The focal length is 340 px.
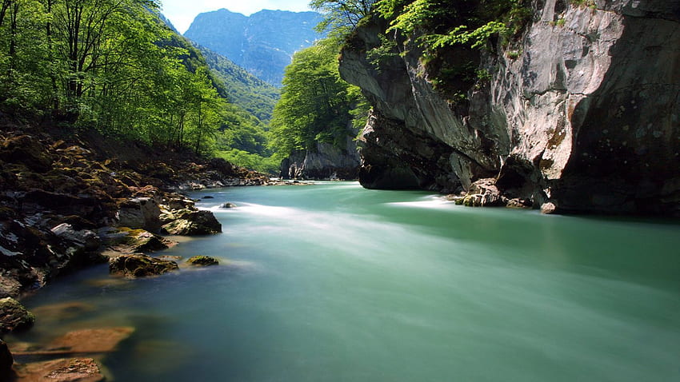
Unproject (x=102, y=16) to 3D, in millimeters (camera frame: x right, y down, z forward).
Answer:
(-12689, -9320, 18062)

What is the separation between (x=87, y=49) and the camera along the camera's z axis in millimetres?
18047

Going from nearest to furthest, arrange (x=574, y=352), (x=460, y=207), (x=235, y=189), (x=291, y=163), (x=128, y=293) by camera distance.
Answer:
(x=574, y=352) → (x=128, y=293) → (x=460, y=207) → (x=235, y=189) → (x=291, y=163)

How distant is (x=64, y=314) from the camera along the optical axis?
3.82m

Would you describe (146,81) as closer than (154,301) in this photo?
No

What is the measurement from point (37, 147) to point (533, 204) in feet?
52.6

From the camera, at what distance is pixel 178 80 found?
83.3ft

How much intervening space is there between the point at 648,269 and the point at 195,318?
24.0 feet

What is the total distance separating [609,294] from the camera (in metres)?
4.74

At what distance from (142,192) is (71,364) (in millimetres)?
8511

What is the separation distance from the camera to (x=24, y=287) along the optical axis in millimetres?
4336

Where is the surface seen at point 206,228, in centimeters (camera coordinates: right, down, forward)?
(-350, 99, 885)

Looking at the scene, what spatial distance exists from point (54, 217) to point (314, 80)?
43.1 meters

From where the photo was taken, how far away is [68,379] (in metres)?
2.59

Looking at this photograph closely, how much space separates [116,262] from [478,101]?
13136 millimetres

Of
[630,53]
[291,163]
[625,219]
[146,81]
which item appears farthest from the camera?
[291,163]

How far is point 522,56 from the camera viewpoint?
36.1ft

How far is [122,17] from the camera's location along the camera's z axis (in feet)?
61.4

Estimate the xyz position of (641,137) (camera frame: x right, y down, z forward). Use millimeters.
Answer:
(8412, -1486, 9461)

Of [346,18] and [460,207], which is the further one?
[346,18]

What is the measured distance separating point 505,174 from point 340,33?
16939 millimetres

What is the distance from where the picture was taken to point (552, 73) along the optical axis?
32.2 feet

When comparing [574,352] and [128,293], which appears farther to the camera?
[128,293]
